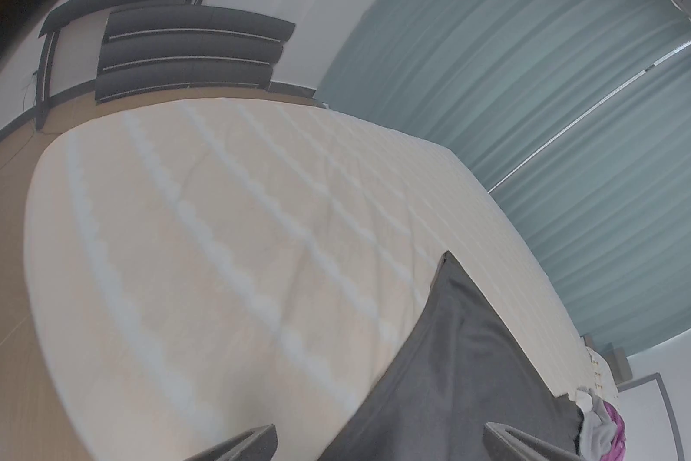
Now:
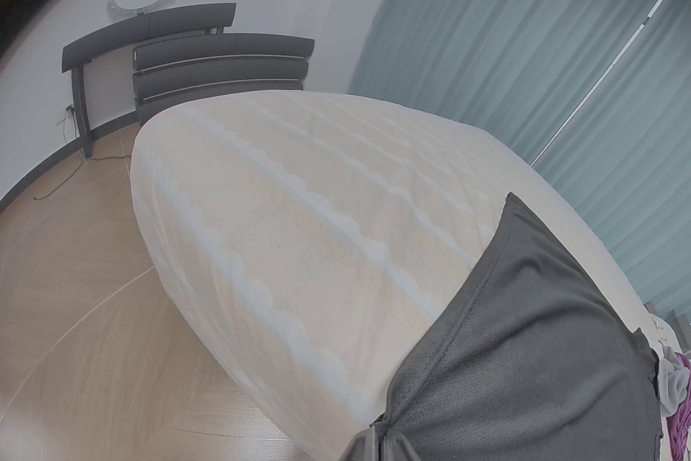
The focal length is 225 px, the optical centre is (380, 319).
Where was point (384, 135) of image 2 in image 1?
[295, 176]
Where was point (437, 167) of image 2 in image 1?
[351, 229]
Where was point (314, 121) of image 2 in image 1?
[202, 163]
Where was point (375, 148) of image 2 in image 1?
[268, 208]
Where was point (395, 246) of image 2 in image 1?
[237, 412]
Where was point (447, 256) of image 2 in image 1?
[311, 406]
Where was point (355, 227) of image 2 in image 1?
[189, 391]
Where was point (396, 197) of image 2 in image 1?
[259, 316]
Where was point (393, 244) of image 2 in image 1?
[235, 410]
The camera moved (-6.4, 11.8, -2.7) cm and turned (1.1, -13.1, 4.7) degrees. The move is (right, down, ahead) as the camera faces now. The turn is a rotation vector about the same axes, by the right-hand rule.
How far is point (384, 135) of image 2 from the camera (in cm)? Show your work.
Same point in image 1: (295, 176)
Lens distortion: too large to triangulate
Depth by eye ≈ 28.2 cm
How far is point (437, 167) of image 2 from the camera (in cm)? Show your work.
Same point in image 1: (351, 229)
Lens distortion: too large to triangulate
Depth by eye ≈ 27.9 cm
